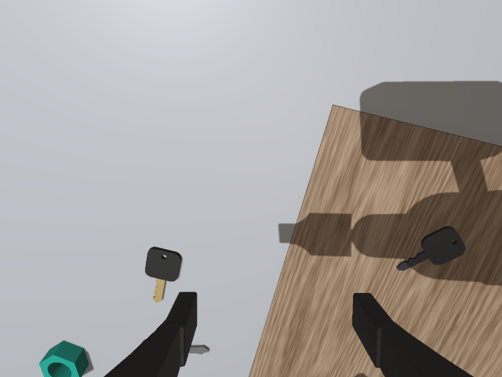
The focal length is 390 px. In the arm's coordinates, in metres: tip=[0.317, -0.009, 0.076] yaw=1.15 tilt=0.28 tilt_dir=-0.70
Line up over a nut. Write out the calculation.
Nut: at (66, 356)
Going straight down, the gripper lands at: (279, 188)
Offset right in the picture ≈ -0.174 m
Offset up in the picture ≈ -0.152 m
Picture right, in the arm's axes = (cos(yaw), sin(yaw)) = (cos(1.15), sin(1.15)) = (0.408, 0.913)
Picture up, in the arm's axes = (-sin(yaw), cos(yaw)) = (-0.913, 0.408)
Move = offset right × picture right + offset up × picture up = -0.174 × (0.408, 0.913) + (-0.152) × (-0.913, 0.408) = (0.068, -0.221) m
Target = tip + move = (0.317, -0.009) + (0.068, -0.221) = (0.385, -0.230) m
Length of the move = √(0.068² + (-0.221)²) = 0.231 m
Lined up before moving (within 0.02 m)? 0.231 ≥ 0.02, so no
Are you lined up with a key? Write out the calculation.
Key: at (162, 268)
Going straight down, the gripper lands at: (279, 188)
Offset right in the picture ≈ -0.088 m
Offset up in the picture ≈ -0.068 m
Picture right, in the arm's axes = (cos(yaw), sin(yaw)) = (cos(1.15), sin(1.15)) = (0.408, 0.913)
Picture up, in the arm's axes = (-sin(yaw), cos(yaw)) = (-0.913, 0.408)
Move = offset right × picture right + offset up × picture up = -0.088 × (0.408, 0.913) + (-0.068) × (-0.913, 0.408) = (0.026, -0.108) m
Target = tip + move = (0.317, -0.009) + (0.026, -0.108) = (0.343, -0.117) m
Length of the move = √(0.026² + (-0.108)²) = 0.111 m
Lined up (within 0.02 m)? 0.111 ≥ 0.02, so no
